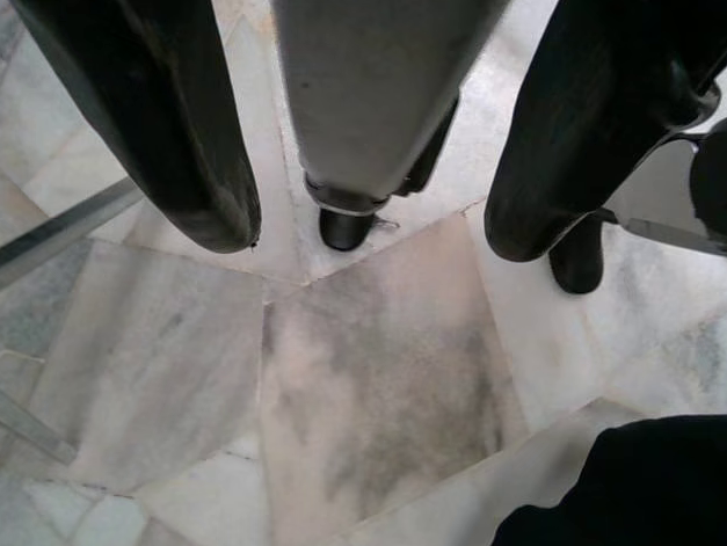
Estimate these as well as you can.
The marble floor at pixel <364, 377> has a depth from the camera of 60.1 centimetres.
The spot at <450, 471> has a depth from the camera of 61.1 centimetres.
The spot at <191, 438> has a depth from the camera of 59.6 centimetres.
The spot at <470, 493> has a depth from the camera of 61.4 centimetres.
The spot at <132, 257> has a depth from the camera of 58.5 centimetres.
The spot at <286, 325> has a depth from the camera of 59.4 centimetres.
